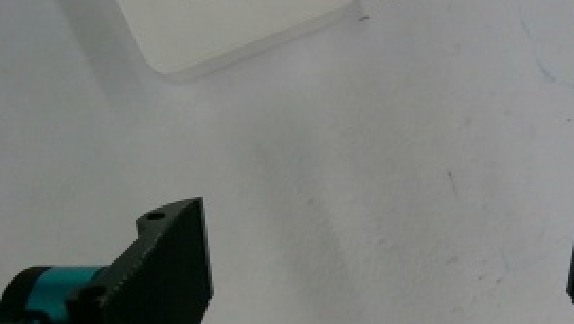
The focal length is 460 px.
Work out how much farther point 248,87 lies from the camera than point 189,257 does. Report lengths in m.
Point 248,87 is 0.112 m farther back.
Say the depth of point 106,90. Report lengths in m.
Point 106,90 sits about 0.203 m away.
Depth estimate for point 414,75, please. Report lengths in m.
Approximately 0.214 m.
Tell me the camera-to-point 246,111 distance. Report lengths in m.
About 0.208 m.
